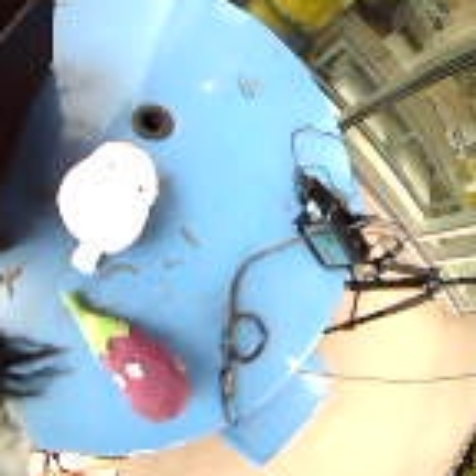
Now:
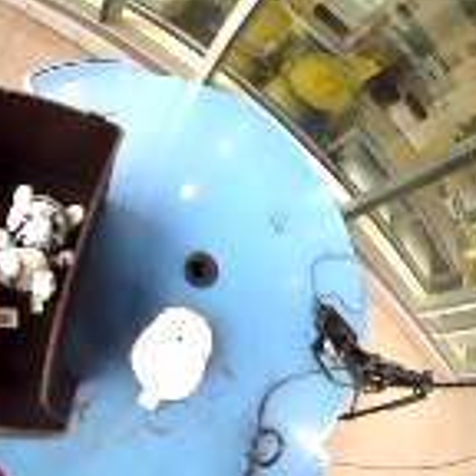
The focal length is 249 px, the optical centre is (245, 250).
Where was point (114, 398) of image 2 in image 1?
[48, 260]
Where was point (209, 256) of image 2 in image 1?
[164, 108]
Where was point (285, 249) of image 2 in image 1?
[257, 116]
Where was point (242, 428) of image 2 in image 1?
[213, 309]
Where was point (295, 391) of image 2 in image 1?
[275, 267]
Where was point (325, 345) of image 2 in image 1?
[310, 211]
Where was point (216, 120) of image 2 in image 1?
[179, 3]
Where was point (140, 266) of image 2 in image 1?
[86, 119]
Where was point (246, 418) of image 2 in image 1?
[217, 297]
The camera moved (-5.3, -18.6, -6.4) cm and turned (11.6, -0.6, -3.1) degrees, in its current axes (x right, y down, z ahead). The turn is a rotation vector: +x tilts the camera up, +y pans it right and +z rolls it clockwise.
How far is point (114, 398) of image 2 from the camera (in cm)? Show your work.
Match in image 1: (48, 260)
Lens distortion: too large to triangulate
Estimated depth ≈ 33.7 cm
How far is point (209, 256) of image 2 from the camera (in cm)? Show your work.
Match in image 1: (164, 108)
Lens distortion: too large to triangulate
Estimated depth ≈ 50.4 cm
